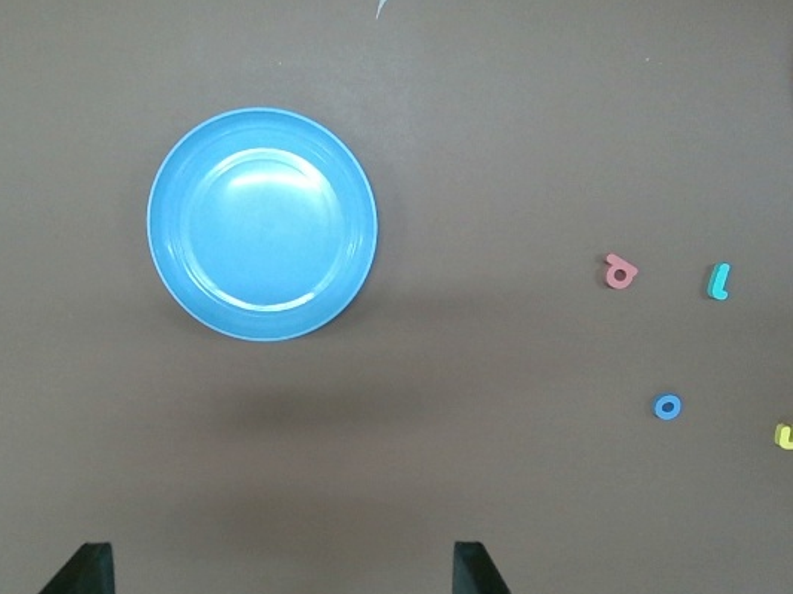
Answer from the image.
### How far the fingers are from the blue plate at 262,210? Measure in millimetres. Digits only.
391

